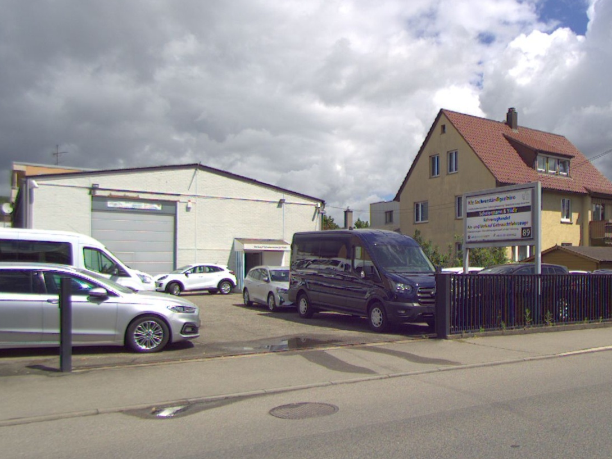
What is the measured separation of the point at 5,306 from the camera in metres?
9.41

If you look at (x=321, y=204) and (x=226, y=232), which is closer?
(x=226, y=232)

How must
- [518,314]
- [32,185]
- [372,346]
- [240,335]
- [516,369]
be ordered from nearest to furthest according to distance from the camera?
[516,369]
[372,346]
[240,335]
[518,314]
[32,185]

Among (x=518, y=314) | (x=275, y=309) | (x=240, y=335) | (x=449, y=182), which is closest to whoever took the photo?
(x=240, y=335)

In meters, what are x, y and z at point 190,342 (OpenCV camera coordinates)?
(-2.09, 2.01, 10.43)

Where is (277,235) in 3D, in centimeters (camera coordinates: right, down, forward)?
(-158, 32, 3264)

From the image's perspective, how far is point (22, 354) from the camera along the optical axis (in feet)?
30.2

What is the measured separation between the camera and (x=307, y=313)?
51.8 feet

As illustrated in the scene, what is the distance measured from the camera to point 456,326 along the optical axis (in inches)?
460

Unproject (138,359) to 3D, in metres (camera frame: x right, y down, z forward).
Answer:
(-2.53, 1.91, 8.79)

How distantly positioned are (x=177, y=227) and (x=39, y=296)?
20676mm

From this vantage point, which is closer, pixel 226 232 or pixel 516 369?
pixel 516 369

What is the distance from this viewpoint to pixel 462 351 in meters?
9.71

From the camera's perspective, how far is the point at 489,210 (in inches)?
600

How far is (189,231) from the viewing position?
3035cm

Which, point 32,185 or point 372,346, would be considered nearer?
point 372,346

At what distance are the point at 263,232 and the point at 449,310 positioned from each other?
21384 millimetres

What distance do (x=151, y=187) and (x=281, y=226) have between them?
7371 millimetres

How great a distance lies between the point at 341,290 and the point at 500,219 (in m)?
4.94

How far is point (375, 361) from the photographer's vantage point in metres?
8.80

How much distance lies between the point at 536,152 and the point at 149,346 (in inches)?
1172

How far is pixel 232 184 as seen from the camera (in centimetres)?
3156

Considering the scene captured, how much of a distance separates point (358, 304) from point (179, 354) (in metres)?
5.31
